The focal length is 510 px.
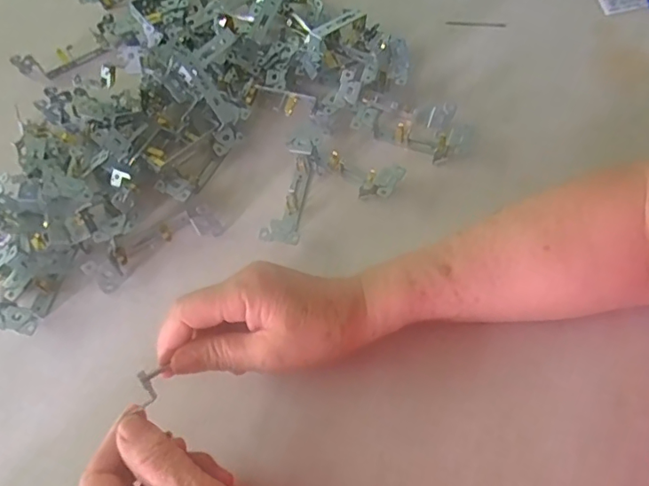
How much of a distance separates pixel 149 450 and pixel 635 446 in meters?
0.313

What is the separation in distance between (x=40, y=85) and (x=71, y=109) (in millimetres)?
100

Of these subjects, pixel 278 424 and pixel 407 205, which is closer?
pixel 278 424

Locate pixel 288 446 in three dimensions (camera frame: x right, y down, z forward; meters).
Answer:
(-0.025, 0.144, 0.363)

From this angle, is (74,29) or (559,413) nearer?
(559,413)

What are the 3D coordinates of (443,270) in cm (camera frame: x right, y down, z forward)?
(8.1, 1.9, 34.3)

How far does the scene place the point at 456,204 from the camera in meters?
0.435

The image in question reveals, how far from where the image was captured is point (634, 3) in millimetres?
520

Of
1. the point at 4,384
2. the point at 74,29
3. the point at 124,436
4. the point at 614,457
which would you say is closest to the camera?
the point at 124,436

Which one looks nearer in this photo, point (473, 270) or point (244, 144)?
point (473, 270)

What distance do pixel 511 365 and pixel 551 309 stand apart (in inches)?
1.97

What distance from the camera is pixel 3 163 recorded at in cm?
49.1

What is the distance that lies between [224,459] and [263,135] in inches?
10.86

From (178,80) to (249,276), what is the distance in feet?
0.722

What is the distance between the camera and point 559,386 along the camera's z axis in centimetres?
35.5

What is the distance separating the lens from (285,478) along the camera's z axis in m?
0.355

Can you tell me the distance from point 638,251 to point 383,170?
0.660 ft

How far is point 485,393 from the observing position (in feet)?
1.172

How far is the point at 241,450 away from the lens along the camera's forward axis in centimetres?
36.6

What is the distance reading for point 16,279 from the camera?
41.5 centimetres

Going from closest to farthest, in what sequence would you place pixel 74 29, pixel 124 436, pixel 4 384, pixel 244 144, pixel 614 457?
pixel 124 436
pixel 614 457
pixel 4 384
pixel 244 144
pixel 74 29

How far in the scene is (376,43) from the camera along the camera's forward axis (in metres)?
0.464

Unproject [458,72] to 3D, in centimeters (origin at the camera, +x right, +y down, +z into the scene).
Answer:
(13.4, -17.1, 50.2)
